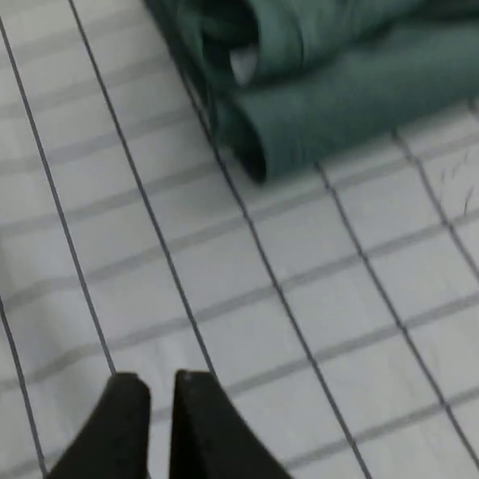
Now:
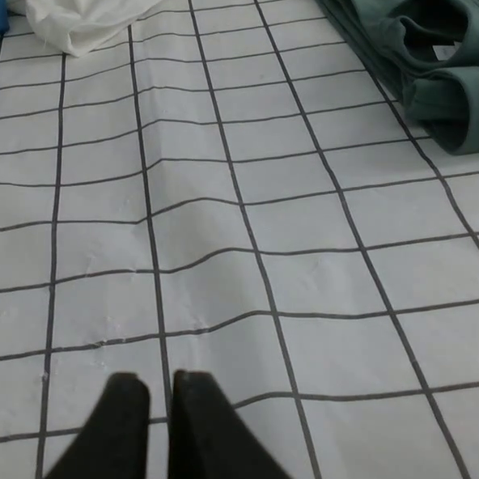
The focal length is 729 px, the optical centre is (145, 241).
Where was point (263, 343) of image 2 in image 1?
hidden
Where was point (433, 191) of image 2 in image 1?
[243, 239]
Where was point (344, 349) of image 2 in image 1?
hidden
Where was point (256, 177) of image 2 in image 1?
[91, 237]
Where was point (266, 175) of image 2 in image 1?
[99, 233]
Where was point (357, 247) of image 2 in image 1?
[188, 321]
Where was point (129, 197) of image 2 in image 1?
out of view
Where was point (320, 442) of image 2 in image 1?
out of view
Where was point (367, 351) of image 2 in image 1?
hidden
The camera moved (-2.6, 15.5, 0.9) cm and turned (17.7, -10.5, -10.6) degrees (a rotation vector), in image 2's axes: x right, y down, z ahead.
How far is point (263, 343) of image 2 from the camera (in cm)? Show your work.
Same point in image 1: hidden, so can't triangulate
Depth by eye ≈ 28.5 cm
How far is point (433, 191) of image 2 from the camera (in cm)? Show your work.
Same point in image 1: (243, 239)
Lens distortion: small
Corrected for the turn = (243, 239) rotated by (-17.7, 10.5, 10.6) degrees = (370, 510)
Disparity in y = 510 - 191 = 319 px
Pixels from centre = 510 - 241 = 269 px
Depth = (focal length × move down - pixels from centre × move ahead) / disparity = (729 × 15.5 - 269 × 0.9) / 319 = (11299.5 - 242.1) / 319 = 11057.4 / 319 = 34.7 cm
